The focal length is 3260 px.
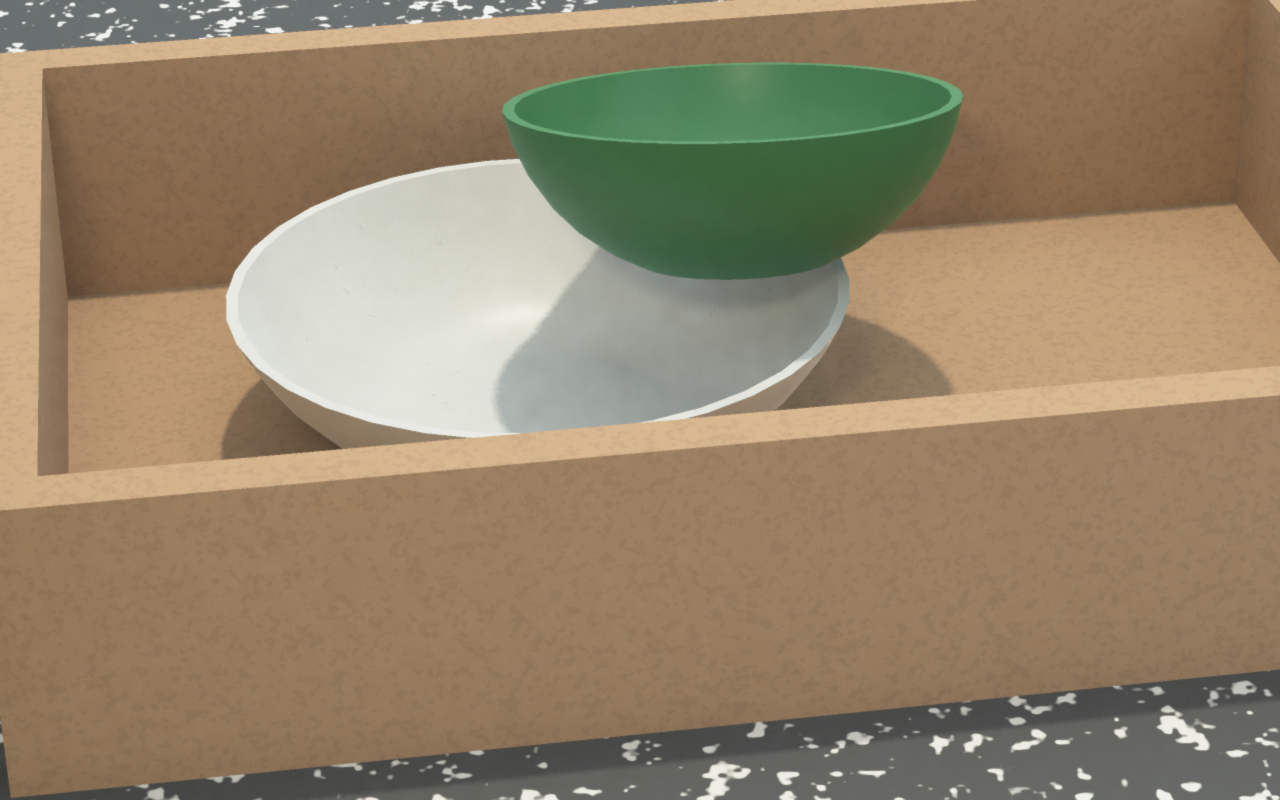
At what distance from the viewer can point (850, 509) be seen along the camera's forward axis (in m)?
0.737

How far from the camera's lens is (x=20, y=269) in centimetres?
80.6

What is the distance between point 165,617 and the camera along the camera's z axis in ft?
2.370

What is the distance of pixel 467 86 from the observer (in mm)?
941

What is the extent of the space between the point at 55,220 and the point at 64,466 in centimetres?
10.1

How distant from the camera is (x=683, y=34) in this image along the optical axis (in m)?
0.944

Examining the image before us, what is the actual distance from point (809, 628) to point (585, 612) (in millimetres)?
53

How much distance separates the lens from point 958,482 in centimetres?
73.8

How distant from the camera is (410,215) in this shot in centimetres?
92.1

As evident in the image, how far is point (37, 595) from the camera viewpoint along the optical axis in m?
0.715

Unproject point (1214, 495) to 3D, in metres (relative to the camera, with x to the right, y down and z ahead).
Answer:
(0.132, 0.022, 0.750)

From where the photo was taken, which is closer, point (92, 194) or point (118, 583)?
point (118, 583)

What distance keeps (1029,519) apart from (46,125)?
12.68 inches

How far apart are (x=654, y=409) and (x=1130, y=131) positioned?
19.5cm

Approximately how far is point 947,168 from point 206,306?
0.224 meters

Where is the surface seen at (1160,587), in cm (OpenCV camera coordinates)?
(12.1, 4.4, 76.0)

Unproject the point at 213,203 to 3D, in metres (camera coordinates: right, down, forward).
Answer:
(-0.124, -0.057, 0.946)

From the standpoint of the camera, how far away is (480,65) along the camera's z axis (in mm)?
938

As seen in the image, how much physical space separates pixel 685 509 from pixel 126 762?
0.139 m

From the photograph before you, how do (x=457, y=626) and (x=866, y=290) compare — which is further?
(x=866, y=290)
